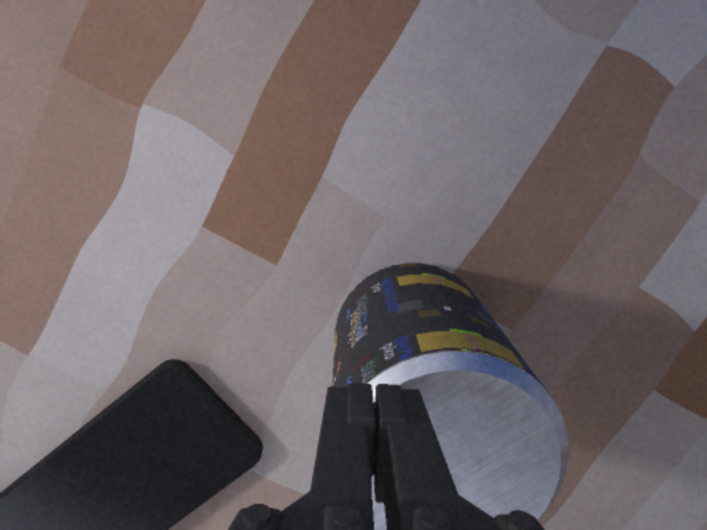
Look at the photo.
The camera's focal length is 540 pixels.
Quick check: how far is the phone @ x=137, y=460 from point x=95, y=504, in centimetres? Reply in plain English. The estimated distance from point x=95, y=504 to the phone @ x=137, y=460 is 3.6 cm.
Which one is farther, camera-wise: the can @ x=457, y=385 or the phone @ x=137, y=460? Reply in plain English. Of the can @ x=457, y=385 and the phone @ x=137, y=460, the one sitting further away is the phone.
how far behind point x=501, y=367, depth-wise, is point x=648, y=380, in centimetres? Reply in plain English. The additional distance from the camera to point x=648, y=380, beyond point x=501, y=367, is 12.1 cm.
How far does point x=377, y=105 lie from the point of view of this shot, in centimetres? Reply in plain English. Point x=377, y=105 is at a depth of 24.0 cm.
What's the length of the vector from point x=648, y=380 to point x=377, y=105, in centimetres? Reply in plain English. The vector from point x=648, y=380 to point x=377, y=105 has a length of 19.5 cm.
